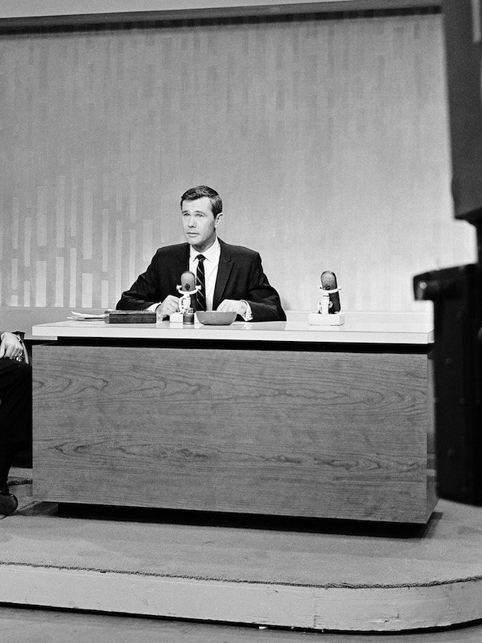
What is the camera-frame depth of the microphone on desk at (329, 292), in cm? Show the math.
Edge pixels: (330, 270), (330, 314)
Real size parallel to the image plane ≈ 15.4 cm
Size in the image = 314 − 270 = 44 px
Focal length ≈ 950 px
Depth = focal length × real size / size in the image = 950 × 15.4 / 44 = 332.5 cm
